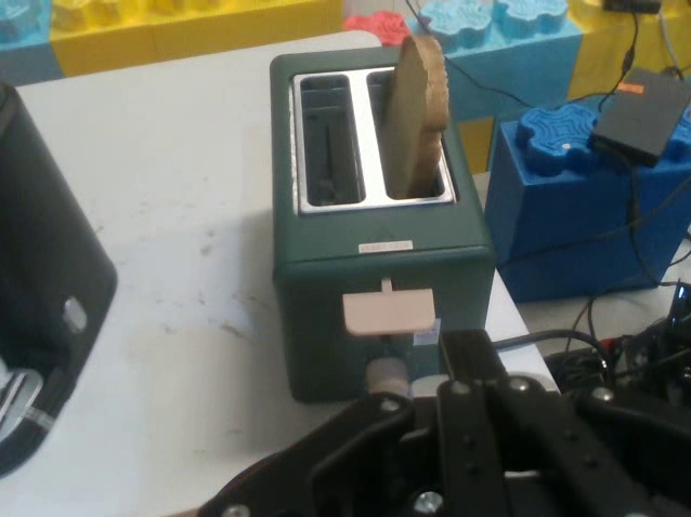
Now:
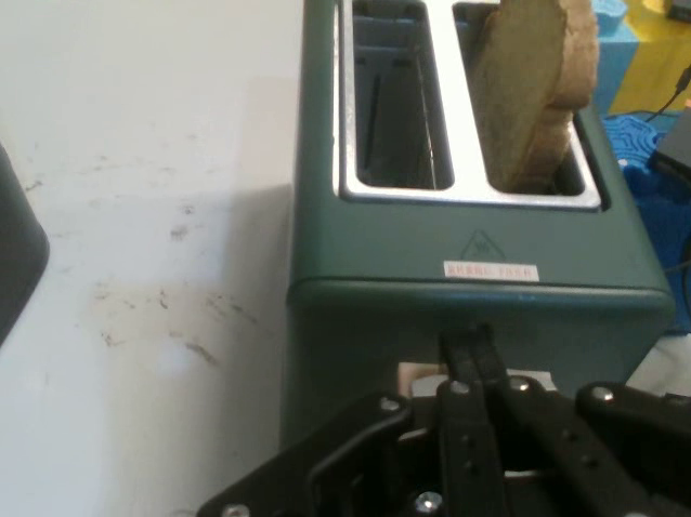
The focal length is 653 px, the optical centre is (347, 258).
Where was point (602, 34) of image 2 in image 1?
[549, 31]
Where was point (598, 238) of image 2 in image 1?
[450, 219]
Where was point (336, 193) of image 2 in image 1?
[296, 212]
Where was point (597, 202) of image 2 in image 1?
[452, 197]
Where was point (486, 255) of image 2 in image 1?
[384, 238]
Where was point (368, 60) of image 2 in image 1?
[319, 116]
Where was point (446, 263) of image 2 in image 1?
[360, 245]
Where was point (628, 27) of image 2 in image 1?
[572, 22]
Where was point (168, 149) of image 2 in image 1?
[189, 190]
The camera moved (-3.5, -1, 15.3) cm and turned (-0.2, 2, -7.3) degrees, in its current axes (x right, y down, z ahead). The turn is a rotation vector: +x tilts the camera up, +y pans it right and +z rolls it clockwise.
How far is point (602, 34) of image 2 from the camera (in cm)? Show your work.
Match in image 1: (549, 31)
Lens distortion: small
Without the rotation = (549, 31) rotated by (0.2, -2, 7.3) degrees = (552, 57)
Disparity in x = 552 − 602 = -50 px
Pixels from centre = 552 − 347 = 205 px
Depth = (focal length × move right − pixels from centre × move ahead) / disparity = (653 × (-3.5) − 205 × 15.3) / (-50) = (-2285.5 − 3136.5) / (-50) = -5422 / (-50) = 108.4 cm
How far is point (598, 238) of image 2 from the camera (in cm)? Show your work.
Match in image 1: (450, 219)
Lens distortion: small
Without the rotation = (450, 219) rotated by (0.2, -2, 7.3) degrees = (431, 229)
Disparity in x = 431 − 598 = -167 px
Pixels from centre = 431 − 347 = 84 px
Depth = (focal length × move right − pixels from centre × move ahead) / disparity = (653 × (-3.5) − 84 × 15.3) / (-167) = (-2285.5 − 1285.2) / (-167) = -3570.7 / (-167) = 21.4 cm
